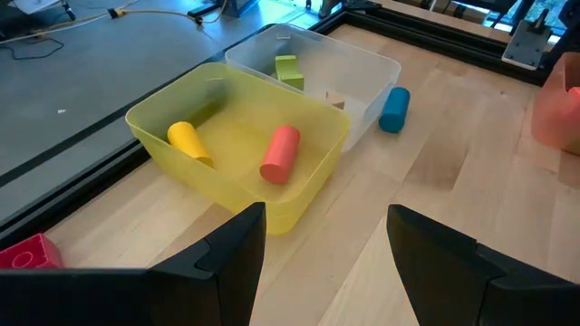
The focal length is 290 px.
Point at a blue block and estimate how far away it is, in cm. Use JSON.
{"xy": [393, 114], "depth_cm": 34.8}
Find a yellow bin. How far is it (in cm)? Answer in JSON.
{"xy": [236, 107], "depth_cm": 35.9}
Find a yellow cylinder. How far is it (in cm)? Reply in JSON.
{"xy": [182, 135], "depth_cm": 30.5}
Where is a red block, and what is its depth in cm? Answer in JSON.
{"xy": [33, 254], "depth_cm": 22.8}
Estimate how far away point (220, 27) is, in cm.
246.3
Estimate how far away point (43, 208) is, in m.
0.26
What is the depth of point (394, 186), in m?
0.31
